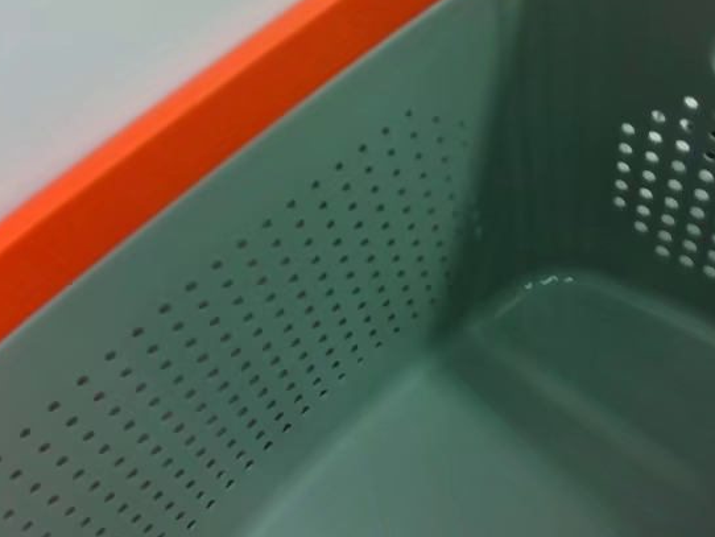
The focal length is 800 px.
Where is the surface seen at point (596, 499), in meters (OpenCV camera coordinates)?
(0.093, 0.089, 0.313)

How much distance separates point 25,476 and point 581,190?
0.228m

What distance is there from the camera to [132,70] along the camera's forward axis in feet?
0.667

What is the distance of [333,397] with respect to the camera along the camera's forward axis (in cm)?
32.9

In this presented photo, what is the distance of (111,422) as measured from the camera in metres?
0.246

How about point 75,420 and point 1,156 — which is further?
point 75,420

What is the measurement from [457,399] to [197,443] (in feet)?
0.395

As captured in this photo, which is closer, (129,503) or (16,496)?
(16,496)

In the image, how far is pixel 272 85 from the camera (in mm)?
222

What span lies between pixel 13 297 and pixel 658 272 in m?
0.253

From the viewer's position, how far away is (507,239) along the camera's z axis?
1.144 feet

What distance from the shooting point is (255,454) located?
1.020 ft

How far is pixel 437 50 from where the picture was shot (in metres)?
0.257

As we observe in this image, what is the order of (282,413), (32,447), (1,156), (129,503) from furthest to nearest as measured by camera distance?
(282,413) → (129,503) → (32,447) → (1,156)

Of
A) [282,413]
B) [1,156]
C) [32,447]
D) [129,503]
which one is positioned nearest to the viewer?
[1,156]

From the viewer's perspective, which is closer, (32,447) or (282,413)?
(32,447)

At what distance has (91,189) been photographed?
20.1 cm

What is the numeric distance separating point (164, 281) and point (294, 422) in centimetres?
11.0

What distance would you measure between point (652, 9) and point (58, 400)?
210 millimetres

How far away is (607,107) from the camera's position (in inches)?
11.31

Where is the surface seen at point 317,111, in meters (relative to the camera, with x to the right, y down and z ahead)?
(-0.012, -0.046, 0.237)

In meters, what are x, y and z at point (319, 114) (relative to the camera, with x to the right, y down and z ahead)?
(-0.011, -0.046, 0.238)

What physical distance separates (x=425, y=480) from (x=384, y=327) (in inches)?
2.58
